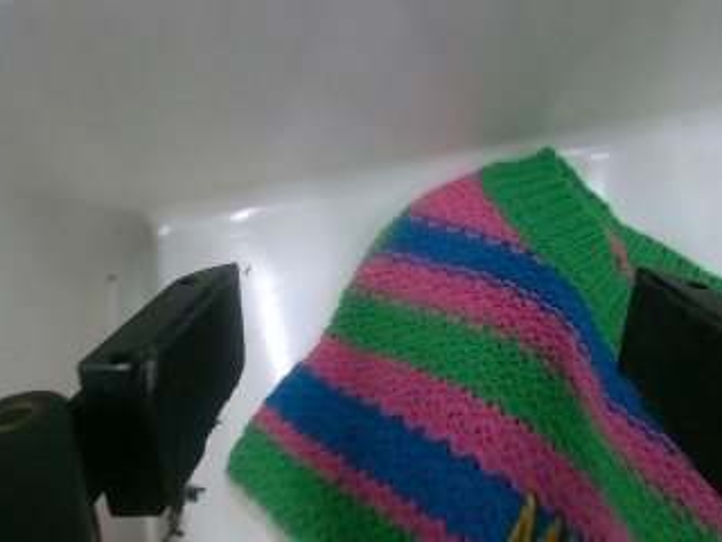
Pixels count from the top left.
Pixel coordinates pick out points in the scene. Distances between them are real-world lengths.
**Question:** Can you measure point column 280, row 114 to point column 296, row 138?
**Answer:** Measured in 3D, the distance from point column 280, row 114 to point column 296, row 138 is 0.013 metres.

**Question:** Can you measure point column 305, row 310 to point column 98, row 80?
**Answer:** Measured in 3D, the distance from point column 305, row 310 to point column 98, row 80 is 0.090 metres.

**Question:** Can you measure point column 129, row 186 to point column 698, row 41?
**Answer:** Measured in 3D, the distance from point column 129, row 186 to point column 698, row 41 is 0.170 metres.

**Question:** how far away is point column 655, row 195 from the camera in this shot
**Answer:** From where the picture was taken, point column 655, row 195 is about 0.161 metres away.

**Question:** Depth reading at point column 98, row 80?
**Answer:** Measured from the camera, point column 98, row 80 is 0.112 metres away.

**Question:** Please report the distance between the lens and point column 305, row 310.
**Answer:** Point column 305, row 310 sits 0.169 metres from the camera.

